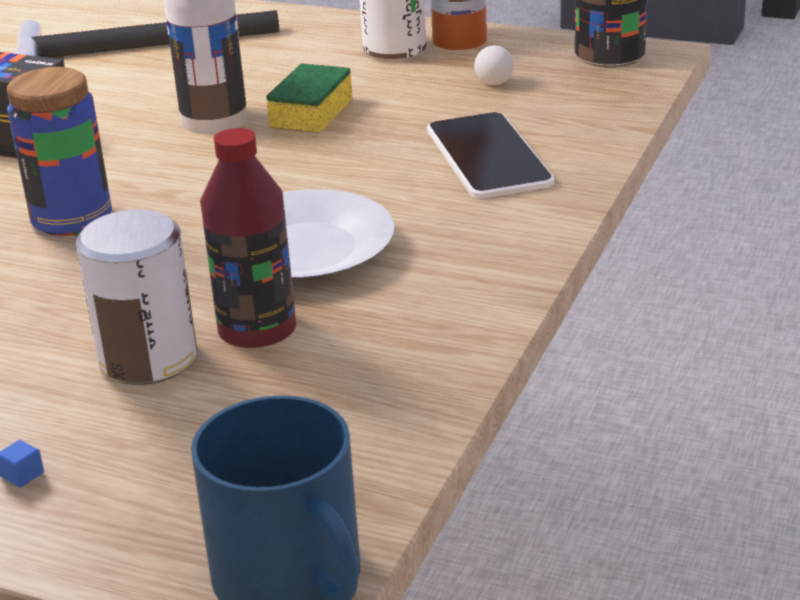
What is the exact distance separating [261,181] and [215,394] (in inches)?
6.18

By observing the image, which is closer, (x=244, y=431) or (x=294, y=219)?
(x=244, y=431)

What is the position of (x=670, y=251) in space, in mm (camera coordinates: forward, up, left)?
(2871, 93, -518)

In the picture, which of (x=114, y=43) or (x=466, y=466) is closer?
(x=466, y=466)

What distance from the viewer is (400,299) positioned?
1181 millimetres

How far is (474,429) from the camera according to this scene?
1029mm

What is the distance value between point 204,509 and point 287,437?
0.08 m

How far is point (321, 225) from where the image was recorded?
4.216 ft

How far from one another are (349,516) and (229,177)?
1.006ft

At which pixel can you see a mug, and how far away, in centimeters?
[281,520], 83.8 centimeters

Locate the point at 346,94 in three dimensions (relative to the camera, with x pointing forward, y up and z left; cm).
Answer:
(150.1, 20.6, 5.4)

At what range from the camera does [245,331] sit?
3.690 ft

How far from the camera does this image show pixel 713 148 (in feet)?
10.64

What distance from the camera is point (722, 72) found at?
3.59 metres

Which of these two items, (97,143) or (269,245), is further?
(97,143)

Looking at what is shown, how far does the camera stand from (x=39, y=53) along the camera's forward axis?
5.356ft

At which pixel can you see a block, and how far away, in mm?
[20,463], 991 mm

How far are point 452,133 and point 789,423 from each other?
3.850 feet

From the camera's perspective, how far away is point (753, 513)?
86.63 inches
